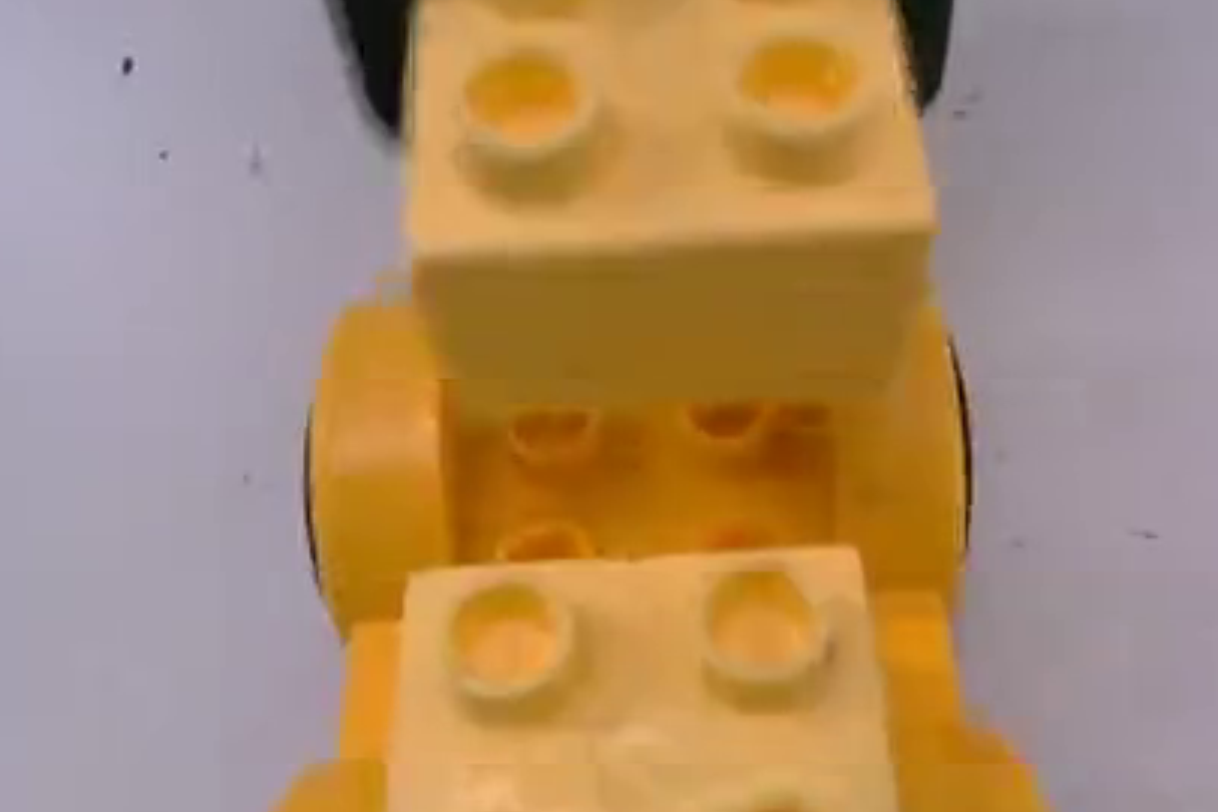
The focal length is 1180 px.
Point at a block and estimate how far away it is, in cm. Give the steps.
Location: (672, 203)
Edge pixels: (410, 139), (915, 125)
Size in pixels = √((915 - 410)² + (139 - 125)²) = 505 px
Actual size ≈ 3.1 cm
Distance = focal length · actual size / size in pixels = 1180 · 3.1 / 505 = 7.2 cm
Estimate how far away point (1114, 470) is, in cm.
13.4
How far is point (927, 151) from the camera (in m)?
0.165
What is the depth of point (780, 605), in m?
0.073
